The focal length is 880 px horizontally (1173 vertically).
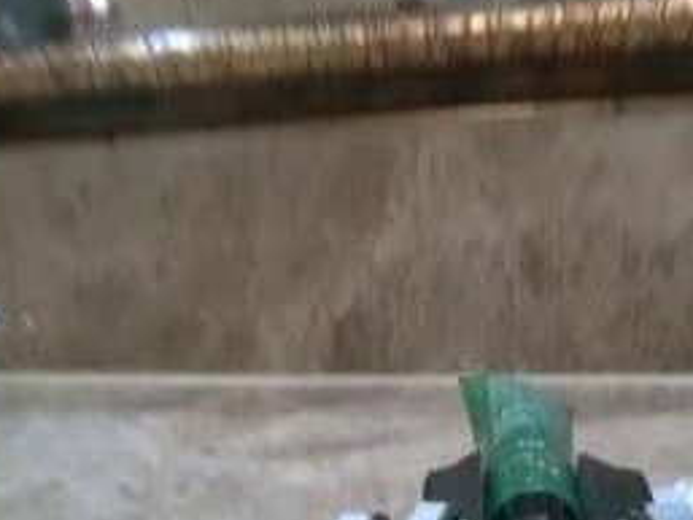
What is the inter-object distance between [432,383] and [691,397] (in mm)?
162

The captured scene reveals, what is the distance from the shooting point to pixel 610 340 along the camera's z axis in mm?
529

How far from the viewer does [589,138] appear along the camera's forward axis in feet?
1.690

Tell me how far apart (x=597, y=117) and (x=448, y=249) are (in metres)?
0.113

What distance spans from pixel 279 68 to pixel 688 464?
30.8cm

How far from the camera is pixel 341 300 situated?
0.588 metres

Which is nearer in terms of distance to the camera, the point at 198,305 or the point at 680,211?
the point at 680,211

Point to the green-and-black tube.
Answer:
(519, 464)

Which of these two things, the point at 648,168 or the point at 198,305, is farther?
the point at 198,305

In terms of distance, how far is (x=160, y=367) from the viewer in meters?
0.644

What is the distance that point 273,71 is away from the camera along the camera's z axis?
57.2 centimetres

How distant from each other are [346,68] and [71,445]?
238mm

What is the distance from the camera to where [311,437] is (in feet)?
1.715

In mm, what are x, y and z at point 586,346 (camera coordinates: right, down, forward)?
(150, 40, 535)

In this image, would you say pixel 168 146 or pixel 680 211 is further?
pixel 168 146

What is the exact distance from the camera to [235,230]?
60.7 centimetres

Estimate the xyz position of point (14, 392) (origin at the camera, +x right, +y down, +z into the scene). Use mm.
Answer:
(-227, 68, 663)

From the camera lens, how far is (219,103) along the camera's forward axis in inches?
23.40
